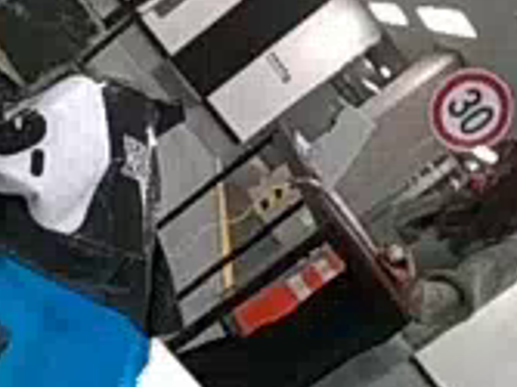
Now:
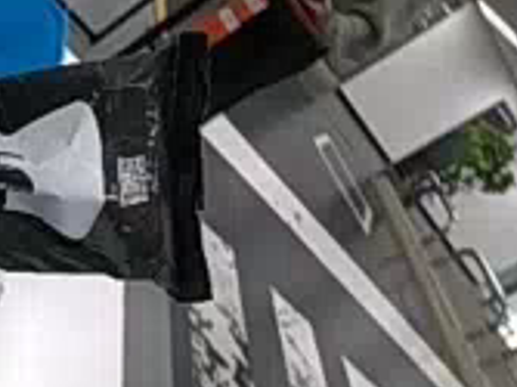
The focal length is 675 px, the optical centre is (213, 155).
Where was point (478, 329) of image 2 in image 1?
out of view
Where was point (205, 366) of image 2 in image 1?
out of view
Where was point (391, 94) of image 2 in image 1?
[472, 364]
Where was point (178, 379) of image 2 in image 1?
out of view
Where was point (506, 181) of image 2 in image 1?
out of view
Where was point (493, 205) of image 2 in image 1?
out of view
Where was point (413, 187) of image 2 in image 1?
out of view
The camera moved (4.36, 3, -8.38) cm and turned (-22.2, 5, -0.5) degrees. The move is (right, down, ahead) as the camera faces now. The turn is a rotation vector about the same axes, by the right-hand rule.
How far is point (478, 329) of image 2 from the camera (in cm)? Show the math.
Match in image 1: out of view, so can't triangulate
Depth by eye ≈ 629.6 cm
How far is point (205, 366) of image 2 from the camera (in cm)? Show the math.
Match in image 1: out of view, so can't triangulate
Depth by eye ≈ 234.9 cm
